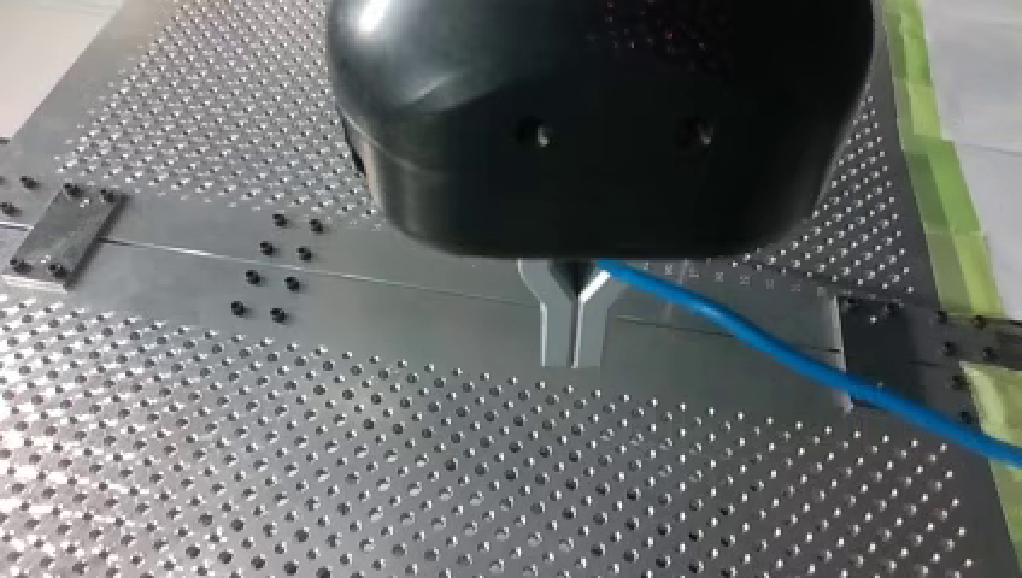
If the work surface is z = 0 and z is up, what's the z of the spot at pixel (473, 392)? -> Approx. 0 mm.
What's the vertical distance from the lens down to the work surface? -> Approx. 450 mm.
